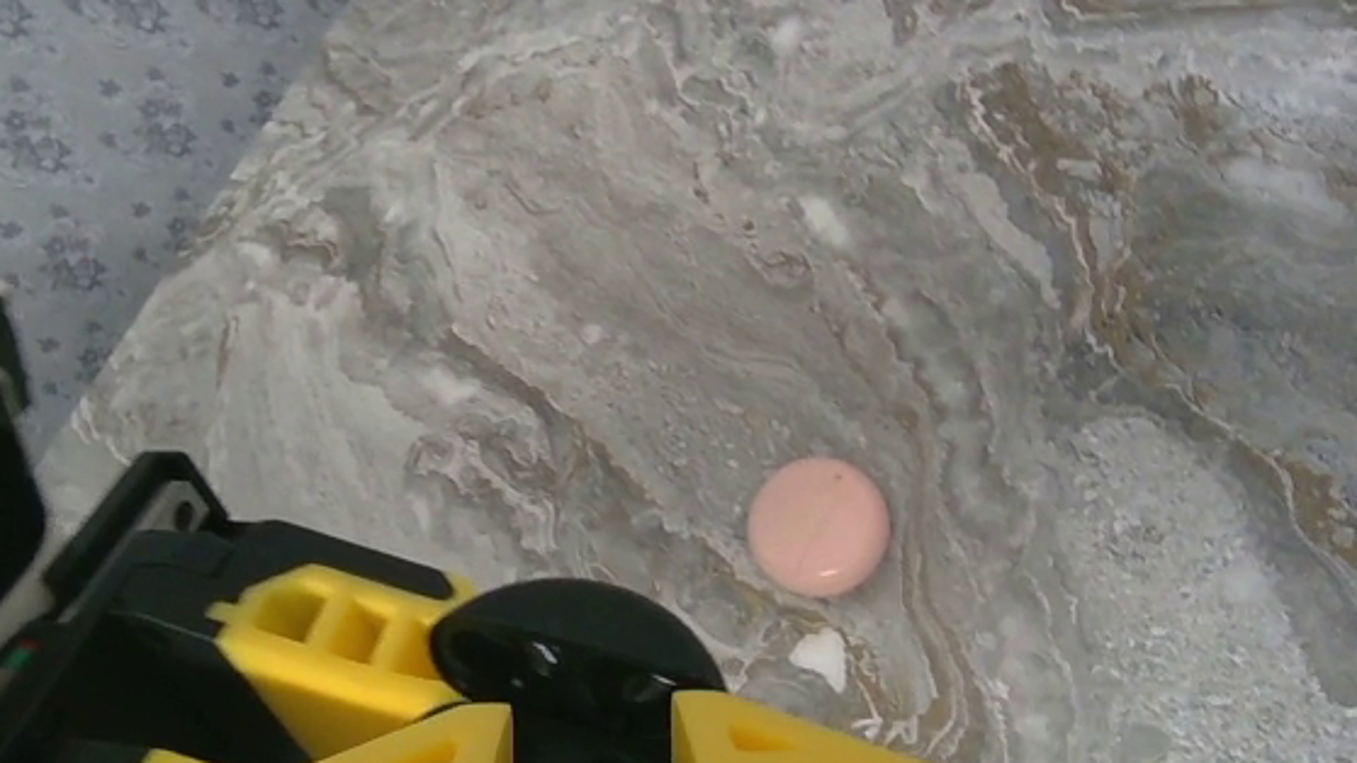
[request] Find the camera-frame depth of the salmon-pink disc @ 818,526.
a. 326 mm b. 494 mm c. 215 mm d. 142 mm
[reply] a.
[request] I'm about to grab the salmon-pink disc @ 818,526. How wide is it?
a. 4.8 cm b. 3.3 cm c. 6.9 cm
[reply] a.
